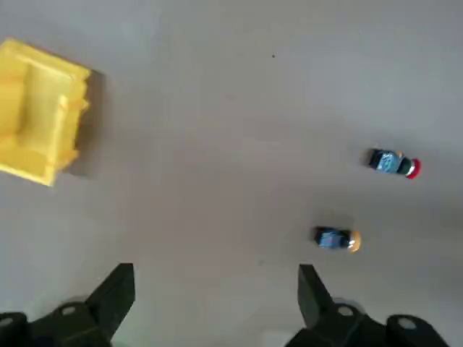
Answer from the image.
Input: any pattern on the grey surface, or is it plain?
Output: Mostly plain, a few tiny specks
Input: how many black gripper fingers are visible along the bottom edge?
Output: There are two black gripper fingers.
Input: Compute the distance along the gripper's forward axis from the finger tips to the bottles located at (337, 238). Measure in cm. Tell me briefly.
Output: 37.6 cm ahead.
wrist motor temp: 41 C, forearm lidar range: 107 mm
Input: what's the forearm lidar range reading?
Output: The forearm lidar range reads 107 mm.
Input: Is the bottles located at (337, 238) on the left or right of the gripper as seen in the photo? Tell me briefly.
Output: My answer: right.
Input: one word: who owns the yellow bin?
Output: Unknown
